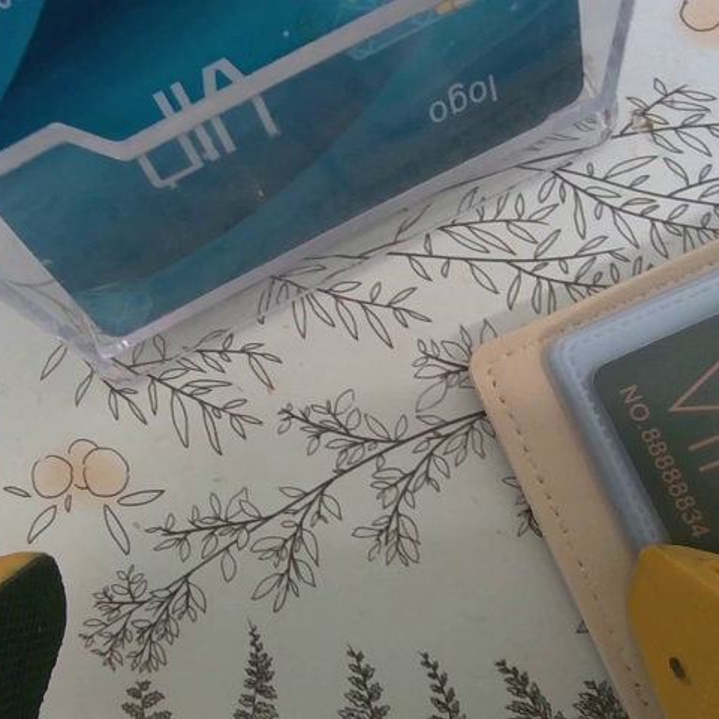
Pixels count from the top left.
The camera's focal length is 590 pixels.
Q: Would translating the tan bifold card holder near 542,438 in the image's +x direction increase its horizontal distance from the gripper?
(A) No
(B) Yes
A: B
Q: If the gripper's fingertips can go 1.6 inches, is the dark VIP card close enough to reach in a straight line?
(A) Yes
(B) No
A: B
